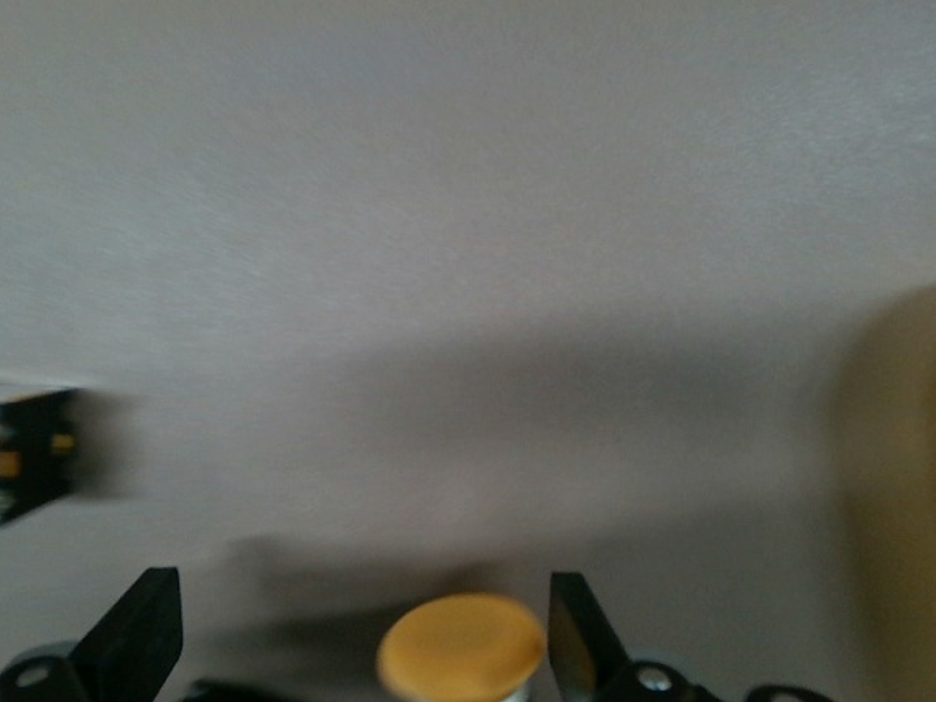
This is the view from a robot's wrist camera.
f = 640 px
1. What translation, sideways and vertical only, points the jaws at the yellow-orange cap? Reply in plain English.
2.2 centimetres to the right and 0.9 centimetres down should do it.
